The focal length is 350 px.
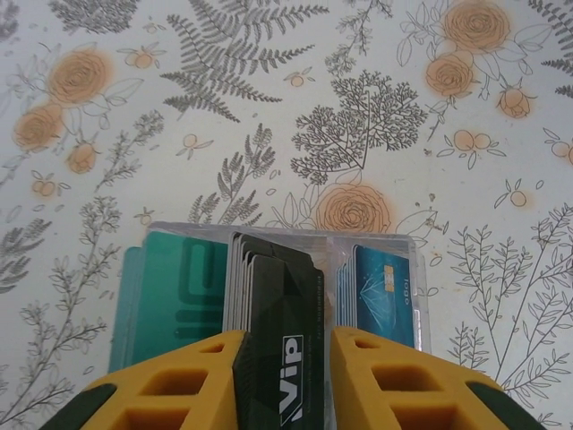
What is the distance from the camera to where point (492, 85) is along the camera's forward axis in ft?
0.673

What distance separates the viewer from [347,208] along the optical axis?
0.627 feet

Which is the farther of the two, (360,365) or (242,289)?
(242,289)

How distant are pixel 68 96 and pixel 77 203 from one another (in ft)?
0.241

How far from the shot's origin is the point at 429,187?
191 millimetres

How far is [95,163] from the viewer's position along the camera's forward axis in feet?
0.679

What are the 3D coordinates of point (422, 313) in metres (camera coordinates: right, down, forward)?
(0.069, 0.049, 0.174)

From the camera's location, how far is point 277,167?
20.0 centimetres

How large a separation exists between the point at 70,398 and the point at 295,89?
206 millimetres

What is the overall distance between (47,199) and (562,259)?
28.2 centimetres

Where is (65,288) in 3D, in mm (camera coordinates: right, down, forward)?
(-117, 39, 189)

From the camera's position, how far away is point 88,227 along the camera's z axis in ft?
0.646

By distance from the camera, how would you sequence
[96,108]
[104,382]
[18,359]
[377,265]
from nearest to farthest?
1. [104,382]
2. [377,265]
3. [18,359]
4. [96,108]

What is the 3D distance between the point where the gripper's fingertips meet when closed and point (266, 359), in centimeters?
3.2

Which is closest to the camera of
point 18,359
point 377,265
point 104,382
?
point 104,382

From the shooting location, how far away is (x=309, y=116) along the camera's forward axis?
0.678 feet

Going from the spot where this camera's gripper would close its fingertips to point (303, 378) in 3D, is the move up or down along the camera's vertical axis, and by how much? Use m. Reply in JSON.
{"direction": "down", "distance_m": 0.027}

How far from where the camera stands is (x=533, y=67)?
0.678ft

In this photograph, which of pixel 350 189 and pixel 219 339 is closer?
pixel 219 339

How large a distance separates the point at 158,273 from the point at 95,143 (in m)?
0.132

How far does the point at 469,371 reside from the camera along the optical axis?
0.067m

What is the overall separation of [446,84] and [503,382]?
16.2 cm

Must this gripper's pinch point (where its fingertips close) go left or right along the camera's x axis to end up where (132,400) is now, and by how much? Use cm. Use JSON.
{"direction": "left", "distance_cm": 2.7}

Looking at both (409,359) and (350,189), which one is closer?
(409,359)

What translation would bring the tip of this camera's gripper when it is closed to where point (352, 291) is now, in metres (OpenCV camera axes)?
(0.024, -0.007, 0.037)

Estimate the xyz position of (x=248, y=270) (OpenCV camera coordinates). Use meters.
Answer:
(-0.012, 0.019, 0.119)

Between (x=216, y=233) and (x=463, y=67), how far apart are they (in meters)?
0.176
